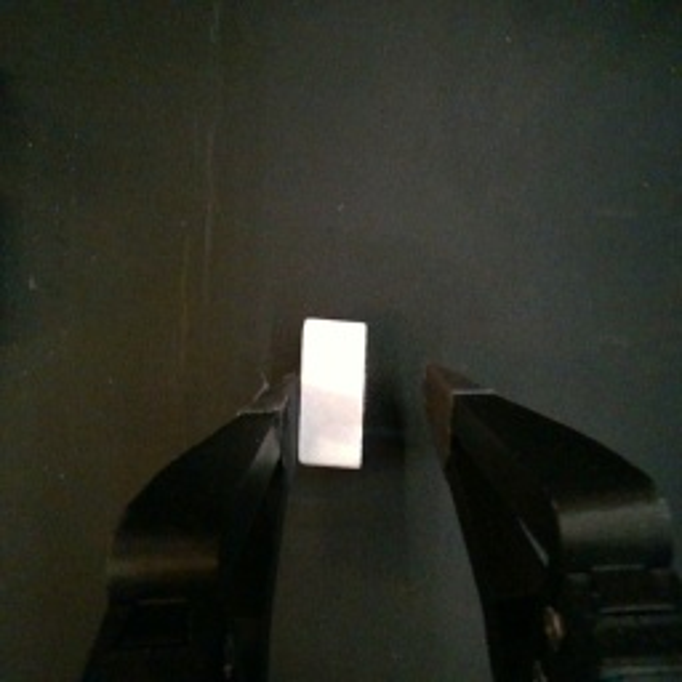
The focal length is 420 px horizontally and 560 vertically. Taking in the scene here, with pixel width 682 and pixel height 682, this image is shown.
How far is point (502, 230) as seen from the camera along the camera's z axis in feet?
0.60

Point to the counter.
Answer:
[161,187]

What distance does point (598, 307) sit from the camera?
18.1cm

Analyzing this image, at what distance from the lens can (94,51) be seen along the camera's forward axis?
7.11 inches

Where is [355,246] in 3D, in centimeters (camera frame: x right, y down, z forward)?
(0.5, -3.0, 18.4)

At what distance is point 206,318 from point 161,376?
26 mm

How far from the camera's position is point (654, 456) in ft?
0.58

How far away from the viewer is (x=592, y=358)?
179mm

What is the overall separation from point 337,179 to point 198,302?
0.07m

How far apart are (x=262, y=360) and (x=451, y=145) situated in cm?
11.0

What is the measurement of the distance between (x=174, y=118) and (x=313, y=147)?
6.2 cm

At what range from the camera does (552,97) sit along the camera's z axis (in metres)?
0.19

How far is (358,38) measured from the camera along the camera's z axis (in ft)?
0.61

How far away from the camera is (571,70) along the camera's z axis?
0.19m

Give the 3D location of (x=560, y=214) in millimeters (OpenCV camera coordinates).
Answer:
(97, -42, 185)
